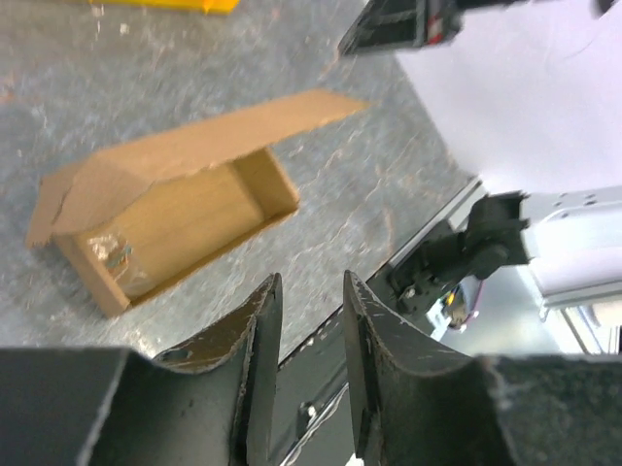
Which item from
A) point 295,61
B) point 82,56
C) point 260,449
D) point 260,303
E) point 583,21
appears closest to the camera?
point 260,449

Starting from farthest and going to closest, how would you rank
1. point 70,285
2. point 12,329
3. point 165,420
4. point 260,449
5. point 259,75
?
point 259,75 → point 70,285 → point 12,329 → point 260,449 → point 165,420

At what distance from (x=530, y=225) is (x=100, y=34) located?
0.468 m

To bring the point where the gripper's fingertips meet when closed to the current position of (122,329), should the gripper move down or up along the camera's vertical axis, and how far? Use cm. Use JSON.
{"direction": "down", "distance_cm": 5.2}

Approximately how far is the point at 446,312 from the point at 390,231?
0.474ft

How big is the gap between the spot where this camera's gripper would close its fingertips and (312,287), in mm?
260

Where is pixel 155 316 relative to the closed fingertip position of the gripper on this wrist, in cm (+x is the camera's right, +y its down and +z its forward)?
(-12.4, 4.6, 14.9)

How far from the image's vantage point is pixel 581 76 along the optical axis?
1.938 ft

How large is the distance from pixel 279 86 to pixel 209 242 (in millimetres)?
236

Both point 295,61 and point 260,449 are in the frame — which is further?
point 295,61

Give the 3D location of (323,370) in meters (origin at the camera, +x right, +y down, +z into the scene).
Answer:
(0.006, 0.136, 0.380)

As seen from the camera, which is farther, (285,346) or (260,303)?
(285,346)

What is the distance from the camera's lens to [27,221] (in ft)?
0.871

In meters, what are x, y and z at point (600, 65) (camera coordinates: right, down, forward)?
(0.430, -0.256, 0.573)

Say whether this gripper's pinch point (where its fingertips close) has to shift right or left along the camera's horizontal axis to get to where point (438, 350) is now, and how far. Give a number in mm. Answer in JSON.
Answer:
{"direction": "right", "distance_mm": 27}

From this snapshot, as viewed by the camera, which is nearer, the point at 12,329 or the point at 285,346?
the point at 12,329

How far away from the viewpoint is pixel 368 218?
1.652 ft

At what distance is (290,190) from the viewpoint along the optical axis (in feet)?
1.182

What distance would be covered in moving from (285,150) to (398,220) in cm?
19.9

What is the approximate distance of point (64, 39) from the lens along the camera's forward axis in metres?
0.322

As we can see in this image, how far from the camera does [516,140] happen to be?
2.241 feet

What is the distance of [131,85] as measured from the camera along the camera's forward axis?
1.142 ft

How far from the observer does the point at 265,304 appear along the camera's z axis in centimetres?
10.9

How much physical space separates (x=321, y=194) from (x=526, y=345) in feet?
1.569

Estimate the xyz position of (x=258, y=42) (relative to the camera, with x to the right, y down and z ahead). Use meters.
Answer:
(-0.074, -0.242, 0.477)

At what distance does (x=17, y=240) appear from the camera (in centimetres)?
25.8

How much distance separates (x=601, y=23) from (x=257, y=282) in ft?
2.038
